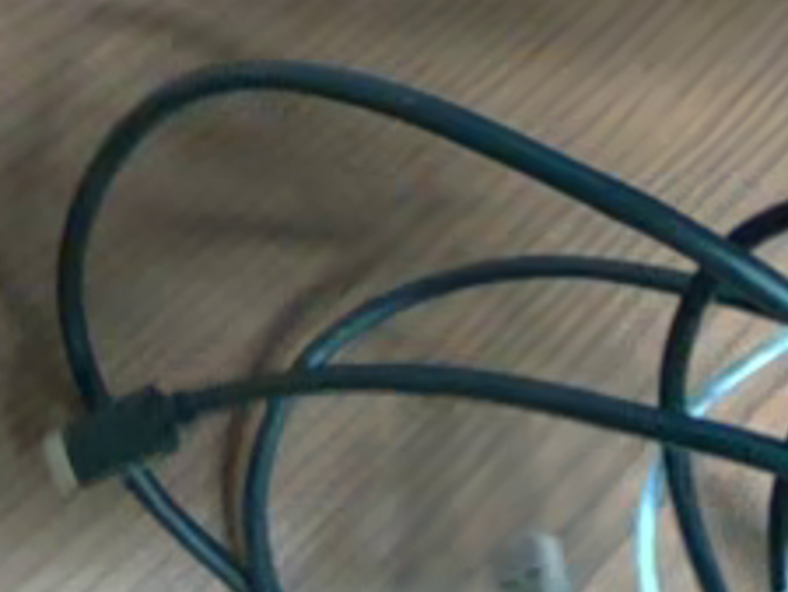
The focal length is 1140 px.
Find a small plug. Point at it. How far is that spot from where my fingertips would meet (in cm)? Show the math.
Where the fingertips would meet: at (392, 532), depth: about 9.5 cm
Small plug: at (120, 439), depth: about 20.5 cm
Ahead = object depth - fingertip depth = 20.5 - 9.5 = 11.0 cm
Right of the fingertips: about -5.0 cm
Down from the fingertips: about 2.2 cm
Distance = sqrt(ahead^2 + right^2 + down^2) = sqrt(11.0^2 + (-5.0)^2 + 2.2^2) = 12.3 cm
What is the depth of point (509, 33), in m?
0.278
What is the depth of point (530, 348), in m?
0.250
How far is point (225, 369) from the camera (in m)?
0.224
